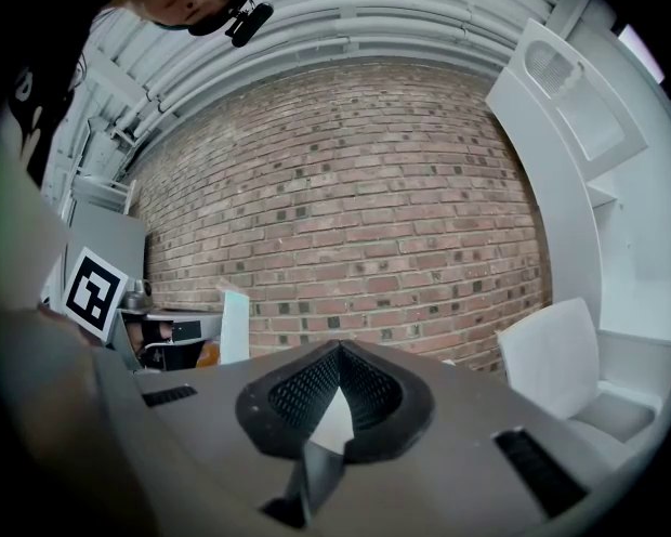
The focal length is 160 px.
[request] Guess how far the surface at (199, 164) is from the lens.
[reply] 706 millimeters
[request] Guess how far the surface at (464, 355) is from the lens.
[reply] 480 millimeters
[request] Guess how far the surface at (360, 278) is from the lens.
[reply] 549 millimeters
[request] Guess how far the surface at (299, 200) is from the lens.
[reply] 595 millimeters
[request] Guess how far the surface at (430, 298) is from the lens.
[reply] 513 millimeters
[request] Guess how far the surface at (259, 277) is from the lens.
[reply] 602 millimeters
